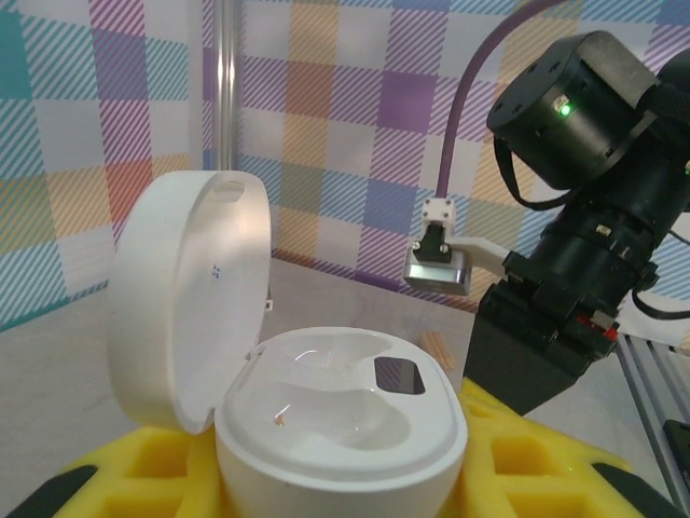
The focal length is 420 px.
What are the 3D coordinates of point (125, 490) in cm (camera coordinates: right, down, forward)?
(-2.7, 2.9, 5.3)

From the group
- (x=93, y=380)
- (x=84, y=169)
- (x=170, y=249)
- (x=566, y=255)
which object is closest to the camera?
(x=170, y=249)

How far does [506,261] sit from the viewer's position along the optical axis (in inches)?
9.04

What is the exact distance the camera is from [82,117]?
1.827 feet

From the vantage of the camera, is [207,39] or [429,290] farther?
[207,39]

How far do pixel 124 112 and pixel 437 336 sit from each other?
0.55 metres

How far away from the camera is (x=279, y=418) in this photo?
60 millimetres

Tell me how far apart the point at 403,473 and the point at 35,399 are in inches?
18.66

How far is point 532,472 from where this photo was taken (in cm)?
6.5

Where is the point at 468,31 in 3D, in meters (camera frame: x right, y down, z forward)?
(0.192, -0.338, 0.620)

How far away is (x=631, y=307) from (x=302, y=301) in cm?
50.7

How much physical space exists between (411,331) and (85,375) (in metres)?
0.40

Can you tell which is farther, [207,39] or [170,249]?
[207,39]

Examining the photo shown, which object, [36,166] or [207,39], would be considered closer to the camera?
[36,166]

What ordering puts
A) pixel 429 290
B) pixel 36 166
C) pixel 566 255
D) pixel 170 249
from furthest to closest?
pixel 36 166, pixel 429 290, pixel 566 255, pixel 170 249

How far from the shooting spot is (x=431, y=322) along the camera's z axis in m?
0.63

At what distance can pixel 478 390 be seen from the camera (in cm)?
22.8

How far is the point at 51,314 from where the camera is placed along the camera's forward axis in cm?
53.7

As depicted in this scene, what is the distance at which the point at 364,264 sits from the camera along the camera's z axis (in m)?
0.81

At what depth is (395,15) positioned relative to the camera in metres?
0.65

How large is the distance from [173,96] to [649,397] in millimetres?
812

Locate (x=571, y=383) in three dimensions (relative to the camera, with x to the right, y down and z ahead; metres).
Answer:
(0.119, 0.063, 0.214)

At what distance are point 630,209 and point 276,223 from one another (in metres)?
0.69
